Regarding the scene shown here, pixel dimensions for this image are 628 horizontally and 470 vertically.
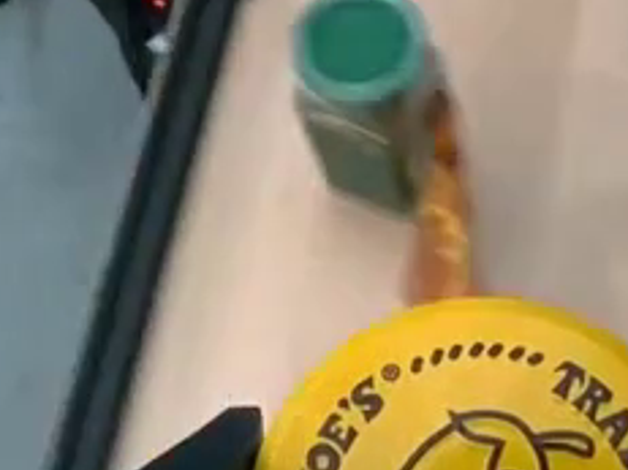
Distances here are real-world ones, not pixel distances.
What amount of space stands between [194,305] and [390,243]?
0.090 m

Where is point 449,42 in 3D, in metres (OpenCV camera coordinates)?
(0.063, -0.089, 0.410)

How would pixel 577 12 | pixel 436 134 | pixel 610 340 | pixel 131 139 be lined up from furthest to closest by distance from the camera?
1. pixel 131 139
2. pixel 577 12
3. pixel 436 134
4. pixel 610 340

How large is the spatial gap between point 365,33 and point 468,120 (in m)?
0.112

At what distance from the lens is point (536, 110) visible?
0.393m

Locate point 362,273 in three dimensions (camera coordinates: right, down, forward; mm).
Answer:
(22, 17, 382)

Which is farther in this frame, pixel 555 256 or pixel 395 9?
pixel 555 256

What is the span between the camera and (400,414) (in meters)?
0.083

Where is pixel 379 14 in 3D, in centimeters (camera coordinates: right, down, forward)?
(2.3, -7.3, 30.0)

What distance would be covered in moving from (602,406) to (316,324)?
300 mm

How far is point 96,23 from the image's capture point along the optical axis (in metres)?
1.457

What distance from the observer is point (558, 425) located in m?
0.080

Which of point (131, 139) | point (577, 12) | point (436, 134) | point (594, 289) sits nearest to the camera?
point (436, 134)

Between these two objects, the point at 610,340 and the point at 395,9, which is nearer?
the point at 610,340

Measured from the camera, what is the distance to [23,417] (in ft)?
4.214

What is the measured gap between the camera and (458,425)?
8.2 centimetres

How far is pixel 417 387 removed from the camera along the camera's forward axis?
0.276ft

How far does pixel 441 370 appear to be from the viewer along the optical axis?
84 millimetres

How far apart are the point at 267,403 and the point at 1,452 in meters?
1.025

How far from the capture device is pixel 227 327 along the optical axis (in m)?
0.385

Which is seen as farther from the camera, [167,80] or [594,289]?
[167,80]

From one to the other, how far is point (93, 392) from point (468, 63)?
0.219 m

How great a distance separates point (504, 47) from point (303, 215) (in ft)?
0.396
